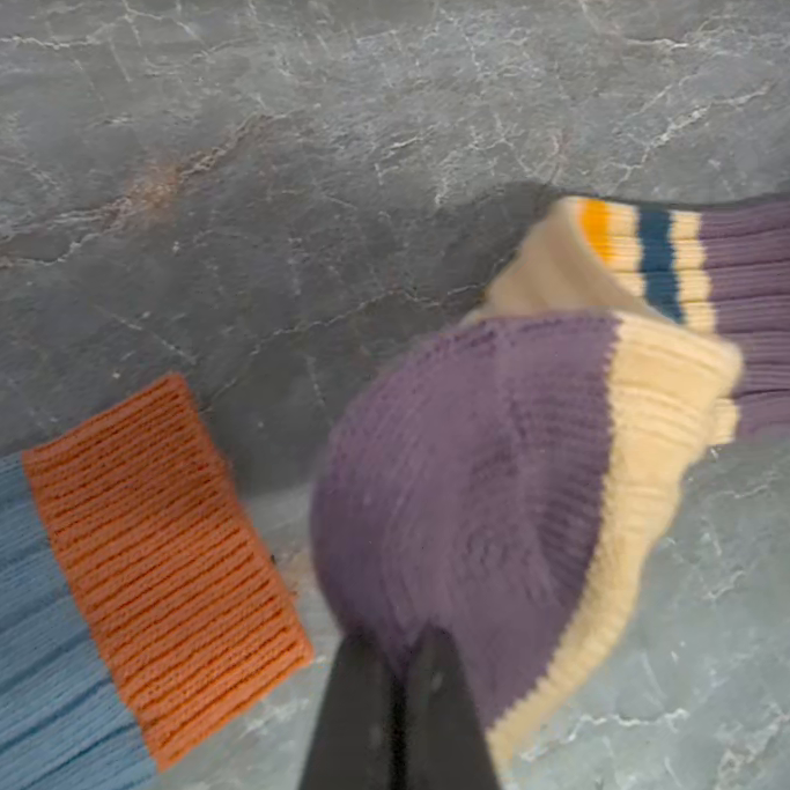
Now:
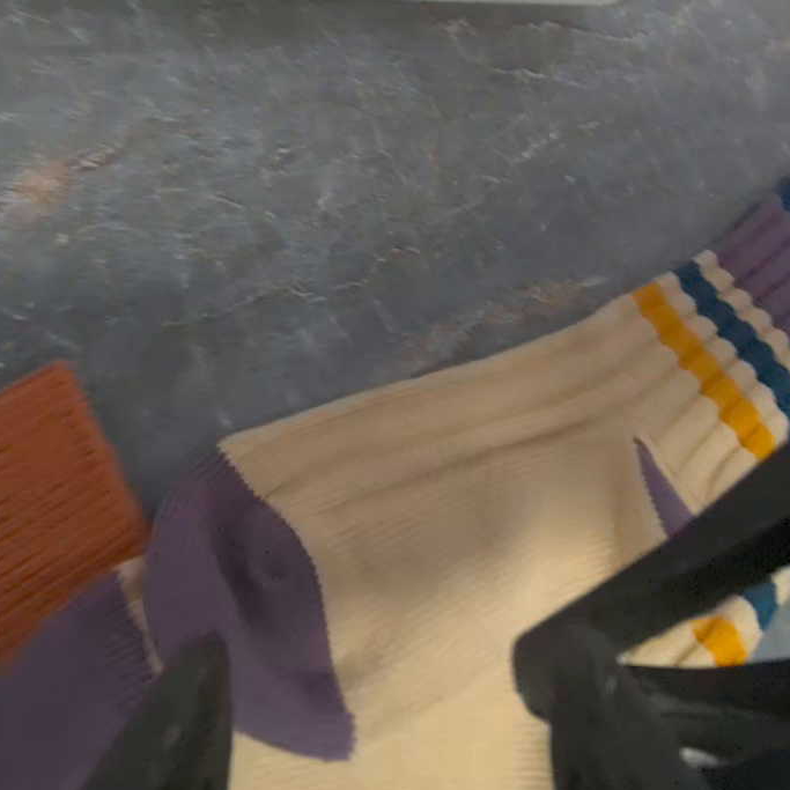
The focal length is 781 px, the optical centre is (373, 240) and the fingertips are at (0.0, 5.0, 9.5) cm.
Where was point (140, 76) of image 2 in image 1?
[251, 72]
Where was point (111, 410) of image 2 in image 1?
[224, 421]
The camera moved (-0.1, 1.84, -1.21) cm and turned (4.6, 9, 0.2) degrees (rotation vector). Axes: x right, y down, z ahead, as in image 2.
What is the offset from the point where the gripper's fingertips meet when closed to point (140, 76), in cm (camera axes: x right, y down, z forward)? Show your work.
In image 1: (251, 72)
Lens distortion: small
With the camera's turn undone = (251, 72) rotated by (-4.6, -9, -0.2) degrees = (123, 132)
Parallax in y = 132 - 76 = 56 px
Pixels from centre = 132 - 240 = -108 px
Depth = (focal length · move down - pixels from centre · move ahead) / parallax = (781 · 1.84 - (-108) · (-1.21)) / 56 = (1437.04 - 130.68) / 56 = 1306.36 / 56 = 23.3 cm
Right of the camera ≈ -7.0 cm
Down from the camera ≈ -4.6 cm
Offset = (right, down, depth) - fingertips = (-7.0, -4.6, 23.3) - (0.0, 5.0, 9.5) = (-7.0, -9.6, 13.8) cm
Is that point where the fingertips would close? no
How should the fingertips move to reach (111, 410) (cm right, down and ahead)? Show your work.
In image 1: (224, 421)
Lens distortion: small
With the camera's turn undone = (224, 421) rotated by (-4.6, -9, -0.2) degrees = (87, 499)
Parallax in y = 499 - 410 = 89 px
Pixels from centre = 499 - 240 = 259 px
Depth = (focal length · move down - pixels from centre · move ahead) / parallax = (781 · 1.84 - 259 · (-1.21)) / 89 = (1437.04 - (-313.39)) / 89 = 1750.43 / 89 = 19.7 cm
Right of the camera ≈ -6.6 cm
Down from the camera ≈ 4.0 cm
Offset = (right, down, depth) - fingertips = (-6.6, 4.0, 19.7) - (0.0, 5.0, 9.5) = (-6.6, -1.0, 10.2) cm
Is that point where the fingertips would close? no
